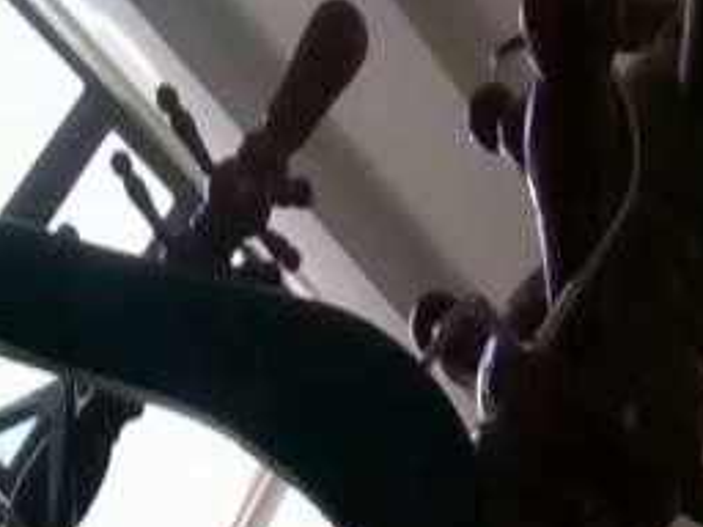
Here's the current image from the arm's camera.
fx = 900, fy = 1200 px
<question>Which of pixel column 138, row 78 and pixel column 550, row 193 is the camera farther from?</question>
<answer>pixel column 138, row 78</answer>
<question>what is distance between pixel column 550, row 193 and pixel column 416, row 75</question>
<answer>~2.65 meters</answer>
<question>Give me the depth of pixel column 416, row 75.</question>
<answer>~2.89 meters</answer>
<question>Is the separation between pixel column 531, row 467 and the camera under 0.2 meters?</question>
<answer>no</answer>
